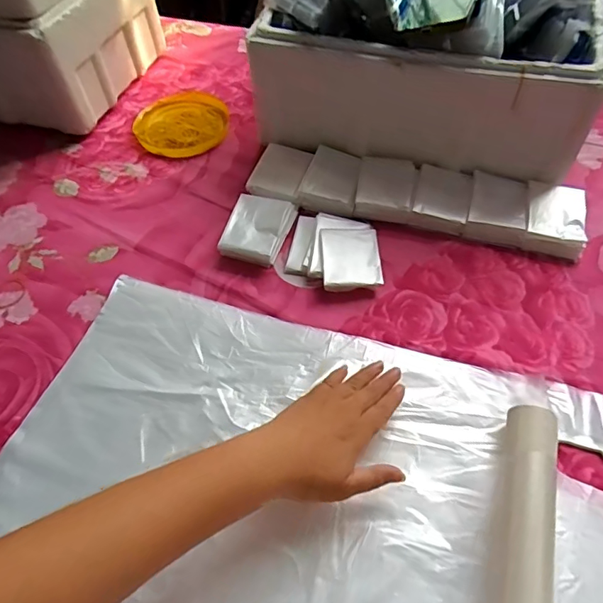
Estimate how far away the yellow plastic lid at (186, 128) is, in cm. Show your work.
Edge pixels: (132, 125), (228, 124)
Physical size ≈ 13.7 cm
Size in the image = √((228 - 132)² + (125 - 124)²) = 96 px
Focal length ≈ 490 px
Depth = focal length · physical size / size in the image = 490 · 13.7 / 96 = 69.9 cm
